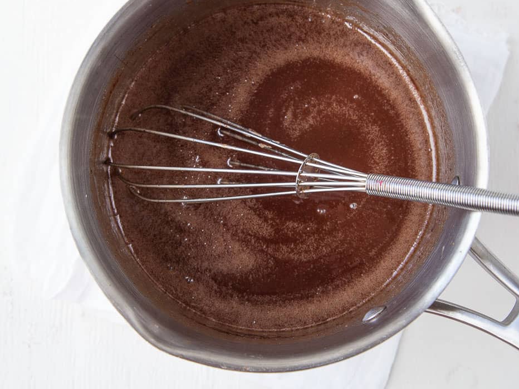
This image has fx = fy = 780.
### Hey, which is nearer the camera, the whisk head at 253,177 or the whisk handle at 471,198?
whisk handle

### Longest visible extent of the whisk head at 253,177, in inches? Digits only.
4.7

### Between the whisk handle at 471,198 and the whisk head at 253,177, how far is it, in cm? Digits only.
12.4

